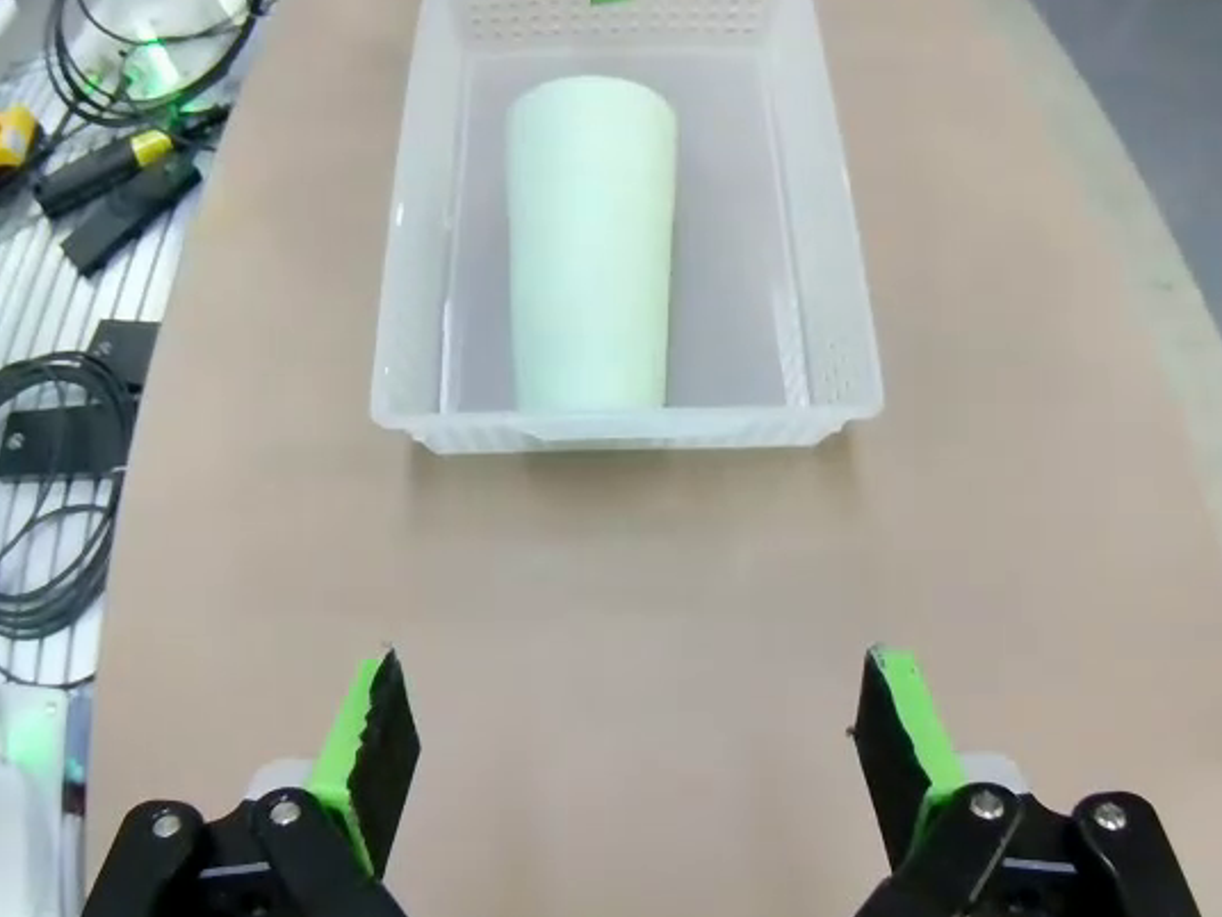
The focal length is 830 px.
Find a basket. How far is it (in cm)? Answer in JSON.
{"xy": [774, 352], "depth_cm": 43.1}
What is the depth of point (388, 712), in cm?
13.2
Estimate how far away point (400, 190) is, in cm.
35.6
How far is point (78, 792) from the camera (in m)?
0.42
